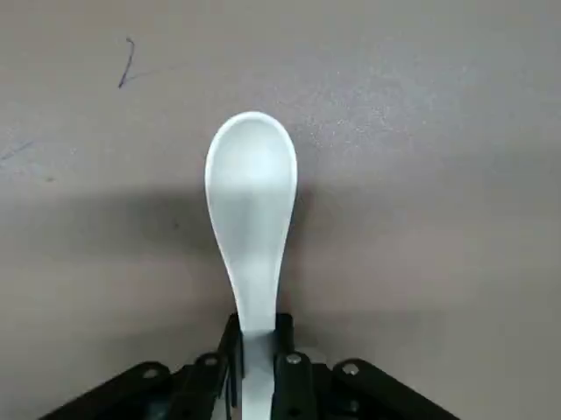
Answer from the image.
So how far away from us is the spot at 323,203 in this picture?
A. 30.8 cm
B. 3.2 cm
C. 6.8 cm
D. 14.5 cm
D. 14.5 cm
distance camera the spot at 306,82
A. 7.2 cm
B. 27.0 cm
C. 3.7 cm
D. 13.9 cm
D. 13.9 cm
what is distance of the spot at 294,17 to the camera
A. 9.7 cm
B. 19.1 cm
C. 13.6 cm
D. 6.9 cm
C. 13.6 cm
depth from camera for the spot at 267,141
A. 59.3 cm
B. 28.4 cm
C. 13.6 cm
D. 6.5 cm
C. 13.6 cm
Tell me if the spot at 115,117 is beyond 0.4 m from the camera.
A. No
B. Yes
A. No
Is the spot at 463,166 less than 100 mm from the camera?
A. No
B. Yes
A. No
